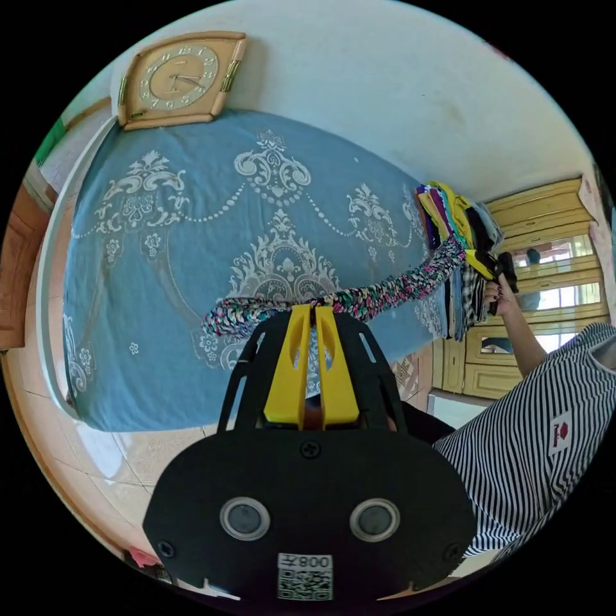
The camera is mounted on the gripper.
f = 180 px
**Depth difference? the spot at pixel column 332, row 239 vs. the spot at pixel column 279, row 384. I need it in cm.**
43.0 centimeters

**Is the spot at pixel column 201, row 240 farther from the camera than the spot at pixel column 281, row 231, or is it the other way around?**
the spot at pixel column 281, row 231

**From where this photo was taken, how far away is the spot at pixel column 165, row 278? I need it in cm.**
29.4 centimeters

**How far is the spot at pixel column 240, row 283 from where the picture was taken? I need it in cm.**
37.4 centimeters

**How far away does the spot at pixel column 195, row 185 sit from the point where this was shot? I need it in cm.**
31.9 centimeters

